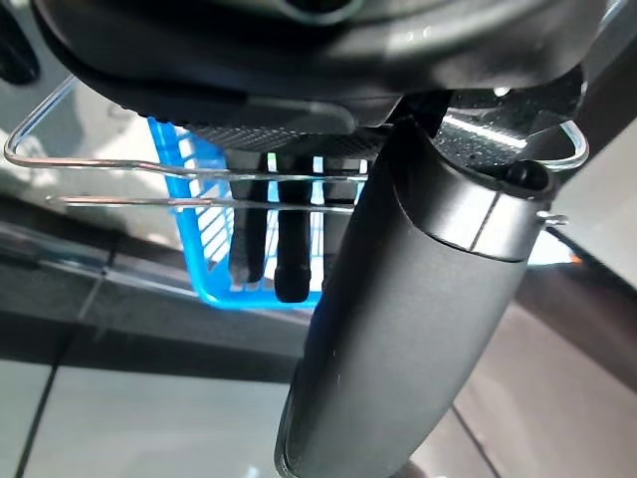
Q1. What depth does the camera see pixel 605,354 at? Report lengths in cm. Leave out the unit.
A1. 76.4

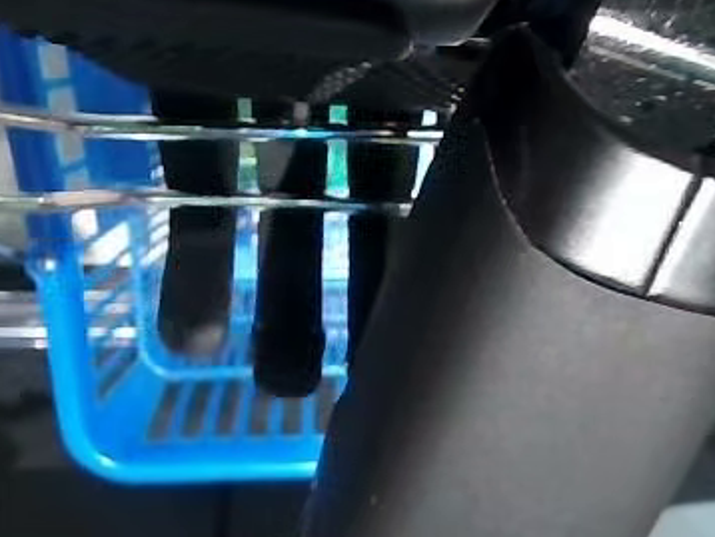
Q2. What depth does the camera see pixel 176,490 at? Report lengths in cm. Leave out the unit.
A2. 65.0

